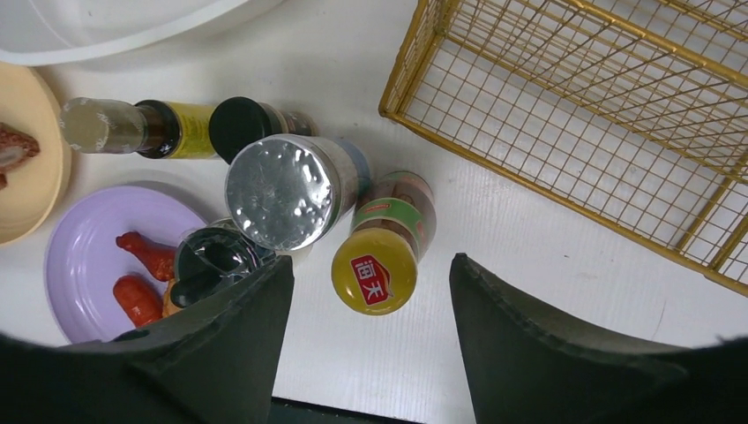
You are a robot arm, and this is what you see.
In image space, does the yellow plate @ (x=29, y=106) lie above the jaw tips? Yep.
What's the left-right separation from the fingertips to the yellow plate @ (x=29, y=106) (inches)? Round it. Just about 13in left.
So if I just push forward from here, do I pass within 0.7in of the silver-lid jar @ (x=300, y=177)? nope
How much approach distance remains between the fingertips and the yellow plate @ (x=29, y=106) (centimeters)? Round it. Around 22cm to go.
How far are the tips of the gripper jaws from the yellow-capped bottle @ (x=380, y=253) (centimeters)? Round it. I estimate 1cm.
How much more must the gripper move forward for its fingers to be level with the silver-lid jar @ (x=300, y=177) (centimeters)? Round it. 5cm from the fingertips.
